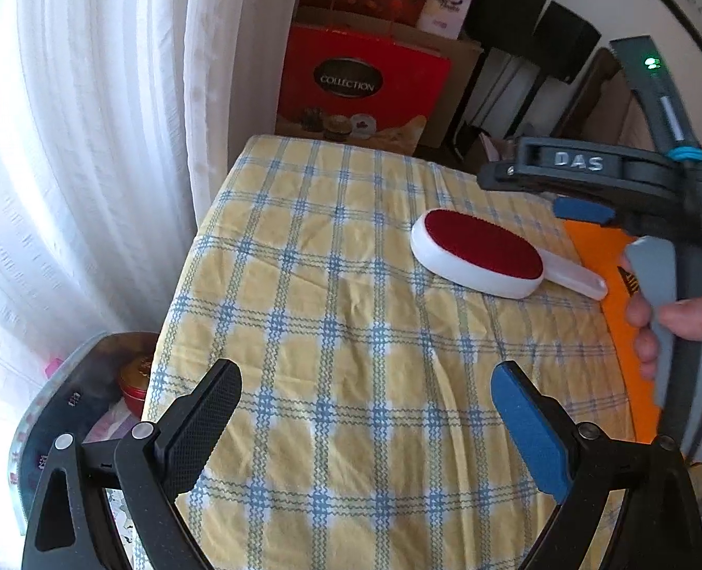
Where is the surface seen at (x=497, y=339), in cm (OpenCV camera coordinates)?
(9.7, 3.7, 19.7)

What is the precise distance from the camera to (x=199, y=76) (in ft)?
0.604

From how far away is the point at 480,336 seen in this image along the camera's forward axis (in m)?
0.194

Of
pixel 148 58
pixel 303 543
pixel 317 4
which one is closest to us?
pixel 303 543

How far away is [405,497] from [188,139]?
29.8cm

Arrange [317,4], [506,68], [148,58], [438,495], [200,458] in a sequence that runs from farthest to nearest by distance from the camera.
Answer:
[506,68]
[317,4]
[148,58]
[438,495]
[200,458]

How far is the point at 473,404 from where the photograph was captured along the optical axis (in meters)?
0.167

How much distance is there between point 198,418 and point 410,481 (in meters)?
0.110

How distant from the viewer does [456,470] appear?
14.2cm

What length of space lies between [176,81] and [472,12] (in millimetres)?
682

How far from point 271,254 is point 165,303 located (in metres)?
0.307

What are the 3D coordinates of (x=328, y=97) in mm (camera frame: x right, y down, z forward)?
(-41, -321, 483)

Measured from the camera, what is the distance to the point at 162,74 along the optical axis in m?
0.176

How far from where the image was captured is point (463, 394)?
0.169m

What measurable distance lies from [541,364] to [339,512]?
163 mm

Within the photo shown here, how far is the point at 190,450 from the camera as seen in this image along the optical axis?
0.234ft

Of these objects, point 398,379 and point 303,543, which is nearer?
point 303,543

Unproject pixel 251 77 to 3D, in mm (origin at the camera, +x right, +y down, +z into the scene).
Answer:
(-127, -255, 323)

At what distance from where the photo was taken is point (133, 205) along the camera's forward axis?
0.878 feet

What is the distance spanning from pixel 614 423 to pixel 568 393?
61mm

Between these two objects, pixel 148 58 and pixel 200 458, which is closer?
pixel 200 458

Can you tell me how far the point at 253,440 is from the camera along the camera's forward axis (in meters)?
0.136

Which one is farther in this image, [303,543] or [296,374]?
[296,374]
